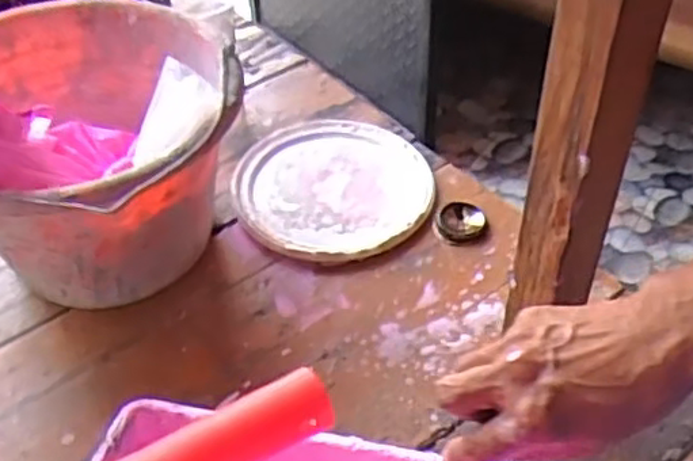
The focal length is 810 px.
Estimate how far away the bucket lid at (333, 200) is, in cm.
76.1
